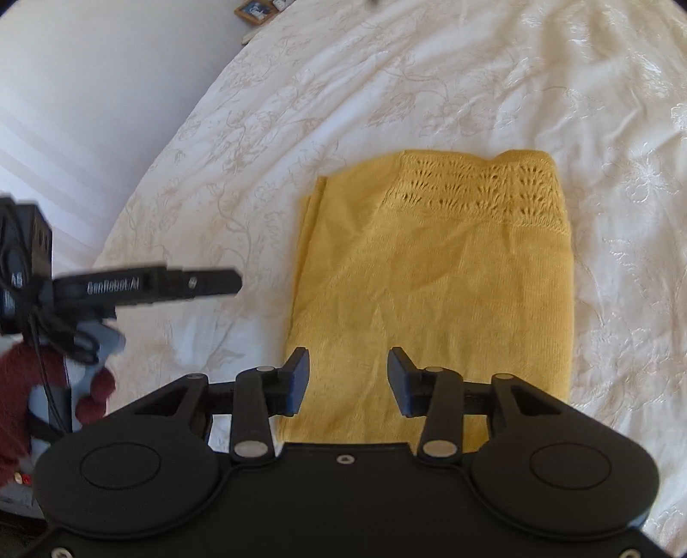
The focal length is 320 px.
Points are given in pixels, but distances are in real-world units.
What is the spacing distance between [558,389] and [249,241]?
1.055 ft

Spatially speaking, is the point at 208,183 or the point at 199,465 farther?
the point at 208,183

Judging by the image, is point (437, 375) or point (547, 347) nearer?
point (437, 375)

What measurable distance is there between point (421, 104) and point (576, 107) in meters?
0.16

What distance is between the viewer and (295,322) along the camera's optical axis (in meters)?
0.27

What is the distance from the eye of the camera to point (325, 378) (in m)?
0.24

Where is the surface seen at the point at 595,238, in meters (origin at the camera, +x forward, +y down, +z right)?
(0.175, -0.032, 0.173)

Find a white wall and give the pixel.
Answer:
[86, 107]

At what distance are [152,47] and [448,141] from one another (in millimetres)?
1516

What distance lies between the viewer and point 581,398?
0.15 metres

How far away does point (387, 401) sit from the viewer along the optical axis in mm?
207

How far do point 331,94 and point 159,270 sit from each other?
0.35 meters

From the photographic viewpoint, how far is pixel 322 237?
0.945ft

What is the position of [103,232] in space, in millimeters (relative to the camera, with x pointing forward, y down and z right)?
(1013, -207, -1008)

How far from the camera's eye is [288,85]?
1.502 ft

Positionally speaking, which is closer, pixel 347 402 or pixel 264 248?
pixel 347 402

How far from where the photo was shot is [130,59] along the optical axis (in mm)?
877

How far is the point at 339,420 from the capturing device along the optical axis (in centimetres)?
21.9
